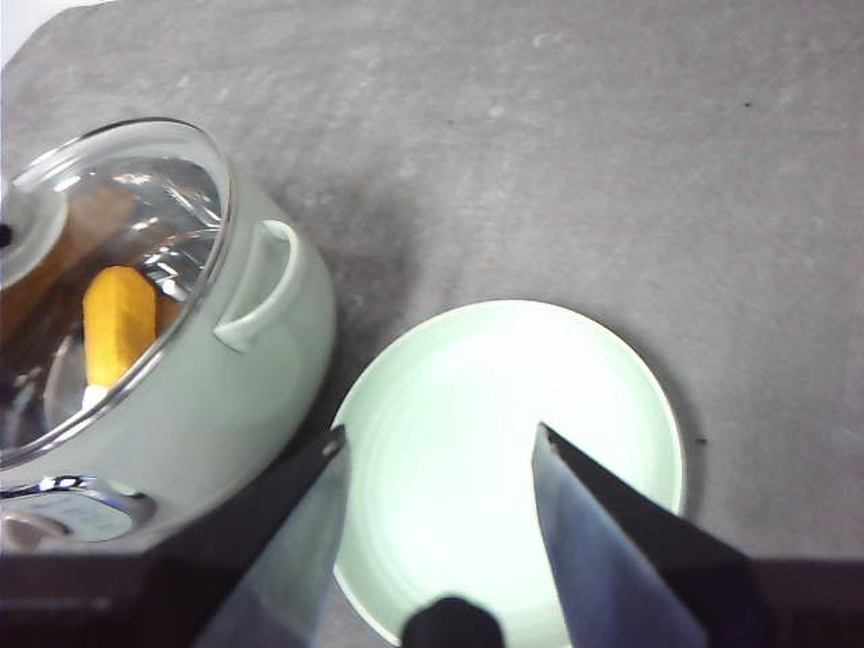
From the look of it, the steamer seen at (258, 351) is 33.5 cm from the camera.
From the look of it, the plate seen at (608, 392) is 33.9 cm from the camera.
From the look of it, the yellow-orange corn seen at (115, 323) is 39.3 cm from the camera.
In this image, the steamer seen at (258, 351) sits on the gripper's left.
